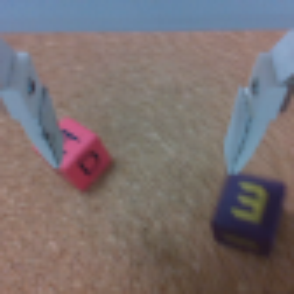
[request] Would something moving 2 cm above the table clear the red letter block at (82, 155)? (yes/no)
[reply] no
